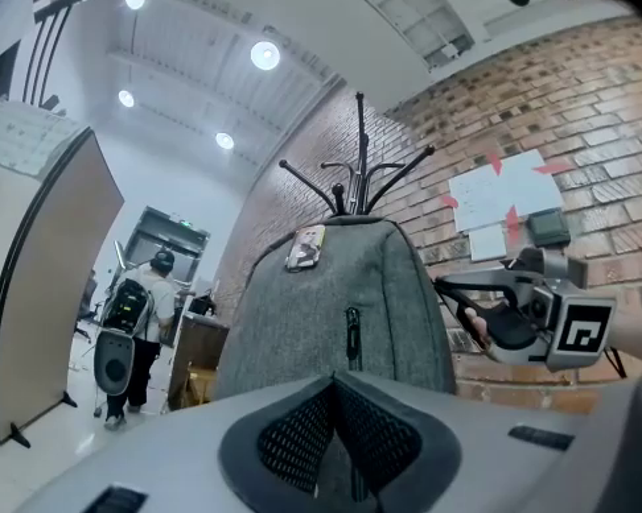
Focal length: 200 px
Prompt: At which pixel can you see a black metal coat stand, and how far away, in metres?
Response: (361, 169), 0.49 m

